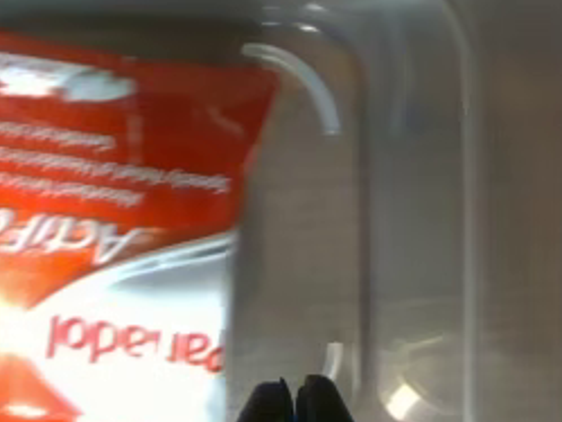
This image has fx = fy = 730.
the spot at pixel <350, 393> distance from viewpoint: 0.199 m
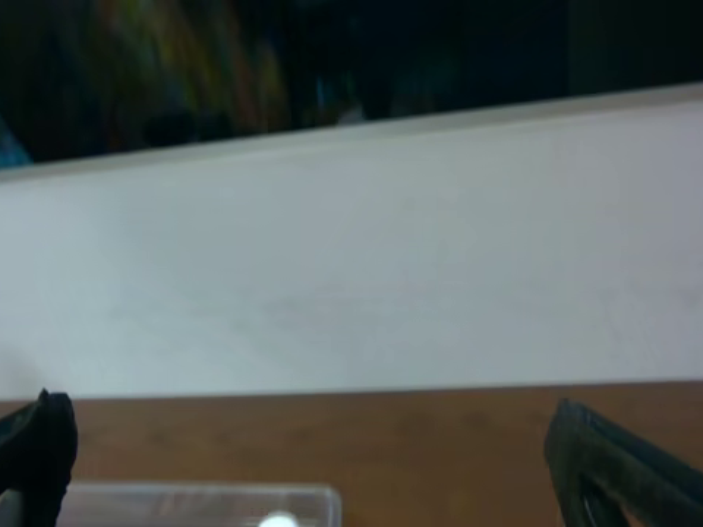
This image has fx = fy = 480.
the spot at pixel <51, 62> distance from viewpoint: 0.672 m
